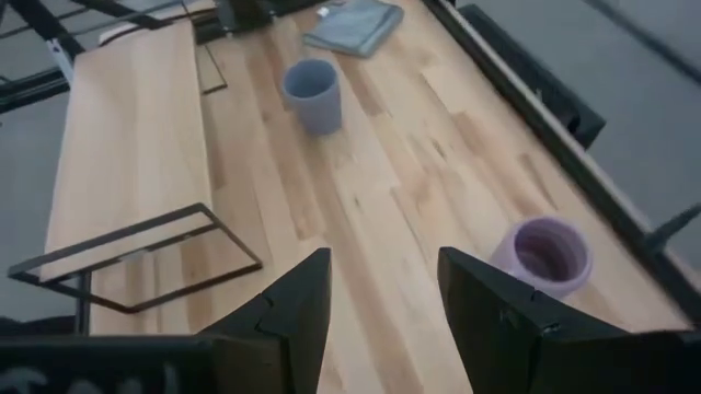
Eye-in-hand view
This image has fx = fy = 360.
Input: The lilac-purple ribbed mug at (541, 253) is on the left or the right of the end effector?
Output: Right.
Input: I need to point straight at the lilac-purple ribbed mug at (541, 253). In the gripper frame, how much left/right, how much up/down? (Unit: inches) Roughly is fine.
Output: Right 8 in; down 6 in.
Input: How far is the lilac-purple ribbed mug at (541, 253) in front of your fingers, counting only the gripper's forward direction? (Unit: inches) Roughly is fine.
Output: 10 in.
